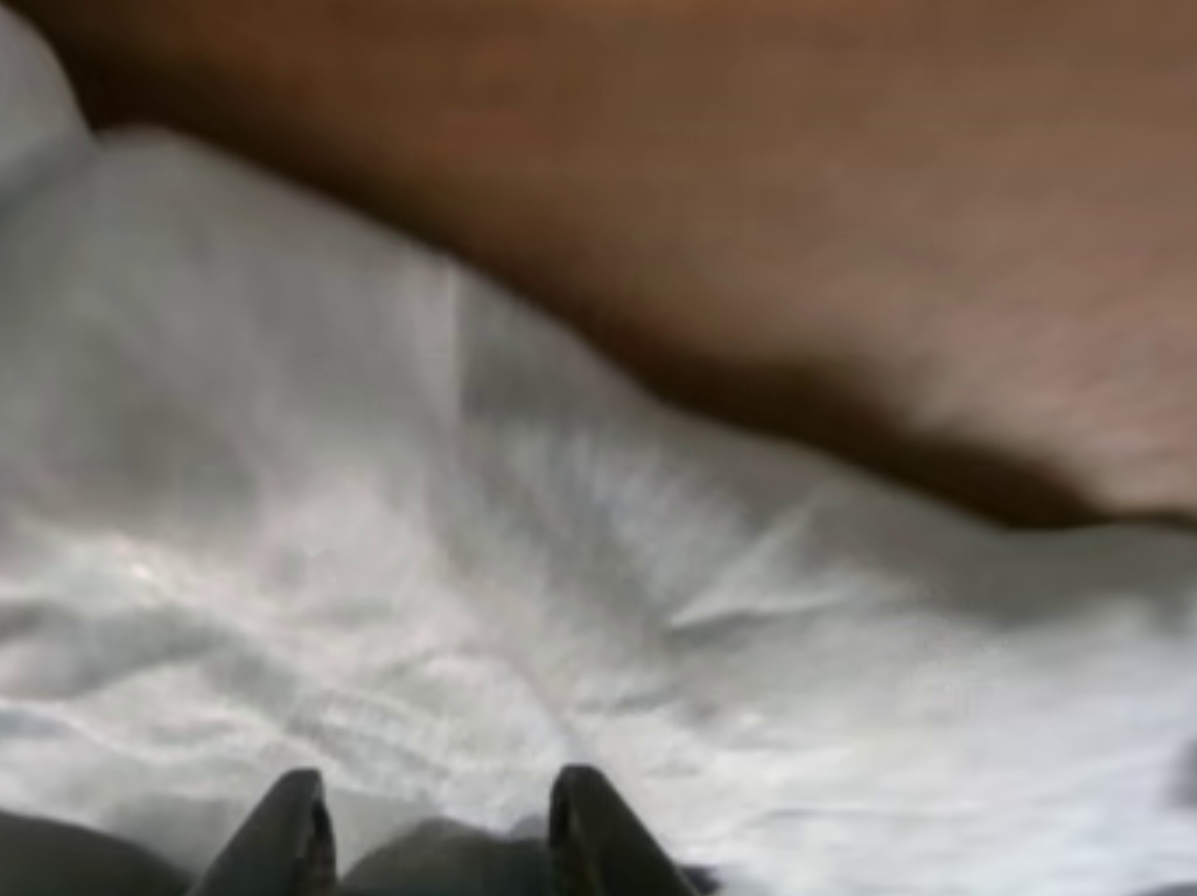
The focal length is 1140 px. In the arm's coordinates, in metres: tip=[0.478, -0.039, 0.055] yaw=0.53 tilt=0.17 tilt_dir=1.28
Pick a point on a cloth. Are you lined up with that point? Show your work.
Cloth: at (194, 509)
Where the gripper would land: (405, 622)
Error right in the picture ≈ -0.022 m
Error up in the picture ≈ 0.016 m
Picture right, in the arm's axes = (cos(yaw), sin(yaw)) = (cos(0.53), sin(0.53)) = (0.863, 0.506)
Picture up, in the arm's axes = (-sin(yaw), cos(yaw)) = (-0.506, 0.863)
Move = error right · picture right + error up · picture up = -0.022 · (0.863, 0.506) + 0.016 · (-0.506, 0.863) = (-0.027, 0.003) m
Goal = tip + move = (0.478, -0.039) + (-0.027, 0.003) = (0.451, -0.036) m
Length of the move = √((-0.027)² + 0.003²) = 0.027 m
Lined up (within 0.02 m)? 0.027 ≥ 0.02, so no
